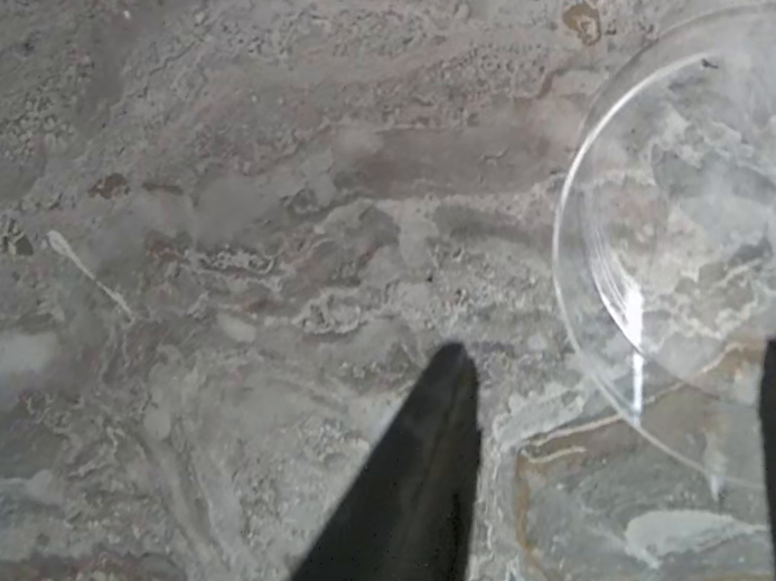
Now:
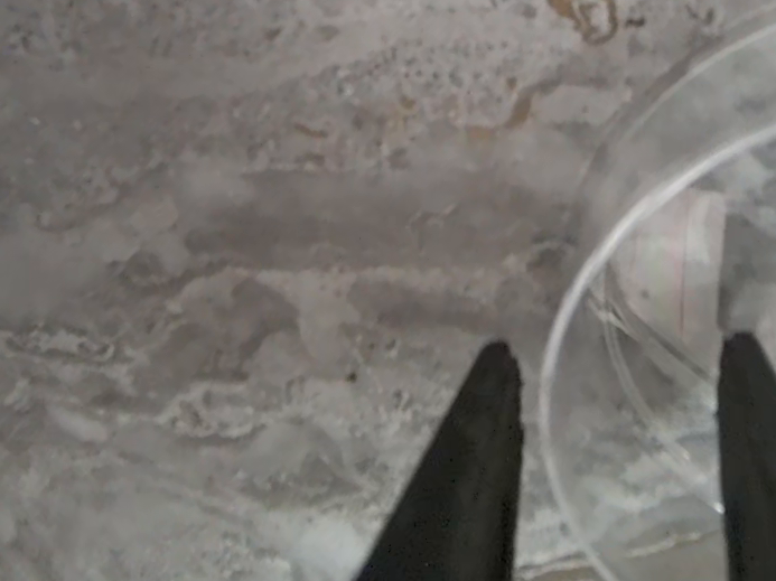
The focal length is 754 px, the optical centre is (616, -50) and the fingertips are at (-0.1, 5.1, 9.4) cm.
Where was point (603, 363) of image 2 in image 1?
[590, 261]
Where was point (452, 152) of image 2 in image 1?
[505, 114]
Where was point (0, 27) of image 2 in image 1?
[245, 39]
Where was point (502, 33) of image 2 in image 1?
[537, 39]
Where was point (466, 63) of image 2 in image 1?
[516, 57]
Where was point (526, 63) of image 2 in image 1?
[550, 57]
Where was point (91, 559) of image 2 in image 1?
[222, 450]
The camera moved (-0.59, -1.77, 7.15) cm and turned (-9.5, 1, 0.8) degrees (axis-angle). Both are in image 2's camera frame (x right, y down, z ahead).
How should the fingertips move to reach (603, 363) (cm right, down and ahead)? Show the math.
Same point in image 1: (590, 261)
Lens distortion: small
Corrected for the turn = (590, 261) rotated by (9.5, -1, -0.8) degrees = (582, 123)
Parallax in y = 123 - 363 = -240 px
Pixels from centre = 123 - (-50) = 173 px
Depth = (focal length * move down - pixels from centre * move ahead) / parallax = (754 * (-1.77) - 173 * 7.15) / (-240) = (-1334.58 - 1236.95) / (-240) = -2571.53 / (-240) = 10.7 cm
Right of the camera ~ -0.2 cm
Down from the camera ~ 5.5 cm
Offset = (right, down, depth) - fingertips = (-0.2, 5.5, 10.7) - (-0.1, 5.1, 9.4) = (-0.1, 0.4, 1.3) cm
If I closed now, would that point be between the fingertips? maybe
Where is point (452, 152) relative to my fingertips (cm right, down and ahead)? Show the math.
Same point in image 1: (505, 114)
Lens distortion: small
Corrected for the turn = (505, 114) rotated by (9.5, -1, -0.8) degrees = (495, -12)
Parallax in y = -12 - 152 = -164 px
Pixels from centre = -12 - (-50) = 38 px
Depth = (focal length * move down - pixels from centre * move ahead) / parallax = (754 * (-1.77) - 38 * 7.15) / (-164) = (-1334.58 - 271.7) / (-164) = -1606.28 / (-164) = 9.8 cm
Right of the camera ~ -2.1 cm
Down from the camera ~ 2.4 cm
Offset = (right, down, depth) - fingertips = (-2.1, 2.4, 9.8) - (-0.1, 5.1, 9.4) = (-2.0, -2.7, 0.4) cm
If I closed now, would that point be between the fingertips? no
